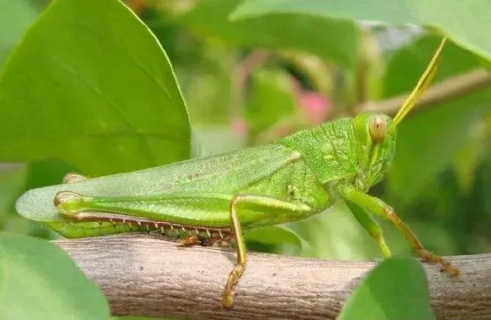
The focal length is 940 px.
Prompt: please estimate depth for the grasshopper at [242, 189]
(in millimeters)
Response: 149 millimetres.

Prompt: Nearer to camera: the spot at [41, 44], or the spot at [251, 31]?
Response: The spot at [41, 44].

Prompt: What distance separates the spot at [125, 159] from the camera (millimeters)?
Response: 156 millimetres.

Prompt: Please report the distance between the lens and the spot at [140, 127]. (in millimeters)
Response: 150 millimetres.

Prompt: Please give distance of the grasshopper at [242, 189] from the spot at [251, 31]. (in millimeters)
Response: 53 millimetres.

